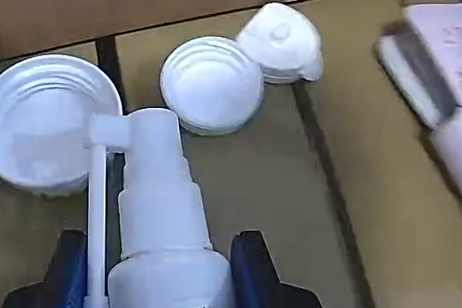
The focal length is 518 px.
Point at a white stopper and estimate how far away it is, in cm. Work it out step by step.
Pixel: (279, 43)
Opposite edges: (257, 12), (313, 80)
Size in the image = sqrt((313 - 257)^2 + (80 - 12)^2) = 88 px
Physical size ≈ 2.8 cm
Depth = focal length * physical size / size in the image = 518 * 2.8 / 88 = 16.5 cm
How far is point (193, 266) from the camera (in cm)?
10.2
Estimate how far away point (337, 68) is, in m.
0.166
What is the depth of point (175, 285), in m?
0.099
